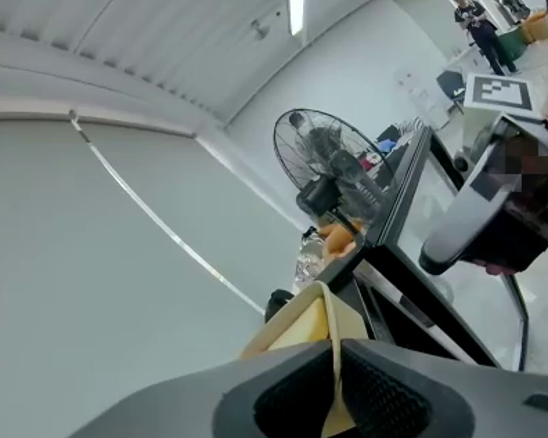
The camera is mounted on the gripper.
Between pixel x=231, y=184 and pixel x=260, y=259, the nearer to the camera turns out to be pixel x=260, y=259.
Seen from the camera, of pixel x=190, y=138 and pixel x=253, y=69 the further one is pixel x=253, y=69.
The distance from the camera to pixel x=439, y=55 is two hundred forty-nine centimetres.
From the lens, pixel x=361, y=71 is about two hundred ninety-four centimetres away.
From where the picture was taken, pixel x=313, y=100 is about three hundred twenty-three centimetres away.
